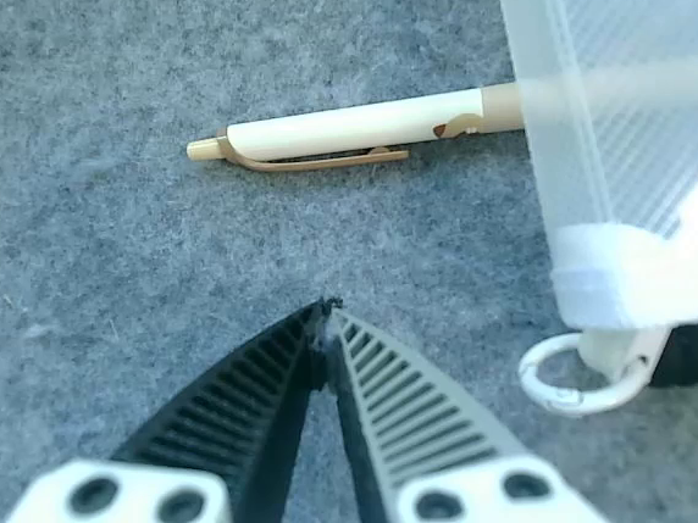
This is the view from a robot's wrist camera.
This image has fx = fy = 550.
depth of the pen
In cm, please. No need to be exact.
13cm.
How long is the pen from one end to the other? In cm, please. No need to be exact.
8cm.
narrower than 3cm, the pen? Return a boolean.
True
